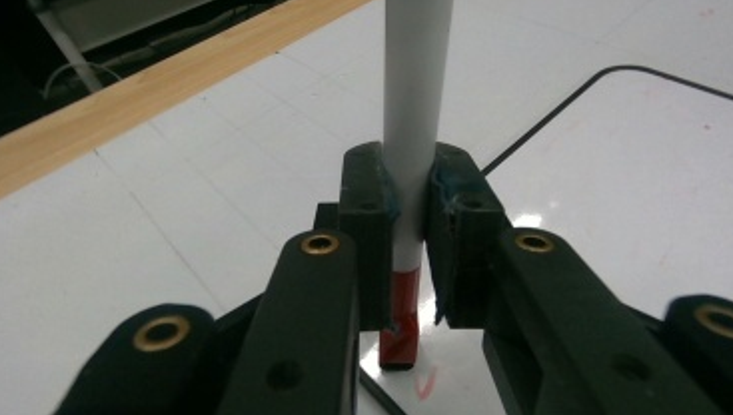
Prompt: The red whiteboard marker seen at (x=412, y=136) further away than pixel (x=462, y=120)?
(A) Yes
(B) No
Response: (B) No

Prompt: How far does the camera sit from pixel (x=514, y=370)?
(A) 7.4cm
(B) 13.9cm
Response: (A) 7.4cm

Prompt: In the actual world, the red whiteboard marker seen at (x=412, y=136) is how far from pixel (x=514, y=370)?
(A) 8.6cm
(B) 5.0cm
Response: (B) 5.0cm

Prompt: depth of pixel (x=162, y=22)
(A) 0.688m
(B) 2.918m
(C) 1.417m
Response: (C) 1.417m

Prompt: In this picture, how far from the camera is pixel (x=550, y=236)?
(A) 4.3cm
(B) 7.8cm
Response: (B) 7.8cm

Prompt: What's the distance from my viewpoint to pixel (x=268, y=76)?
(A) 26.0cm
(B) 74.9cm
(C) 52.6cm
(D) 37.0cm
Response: (A) 26.0cm

